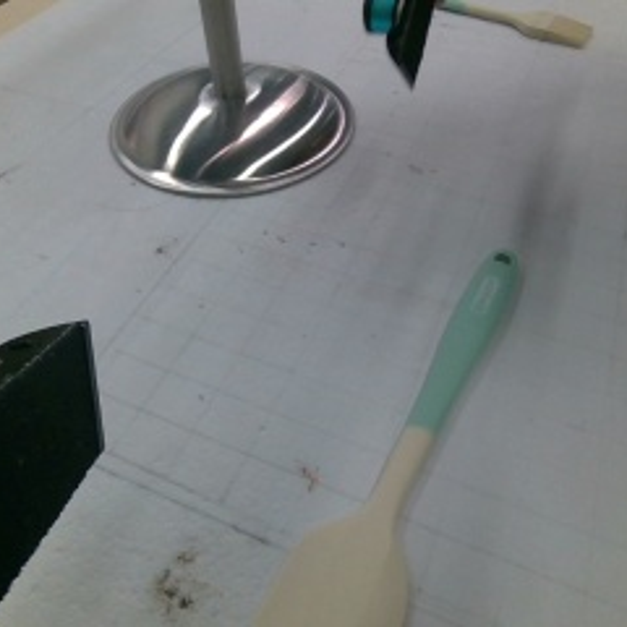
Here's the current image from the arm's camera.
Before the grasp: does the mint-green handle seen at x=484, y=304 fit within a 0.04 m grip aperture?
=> yes
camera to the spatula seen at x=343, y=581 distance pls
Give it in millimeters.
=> 179 mm
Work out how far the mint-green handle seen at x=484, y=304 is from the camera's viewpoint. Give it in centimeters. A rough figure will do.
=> 25 cm
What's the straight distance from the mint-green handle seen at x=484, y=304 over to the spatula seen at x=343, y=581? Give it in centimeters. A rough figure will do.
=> 13 cm
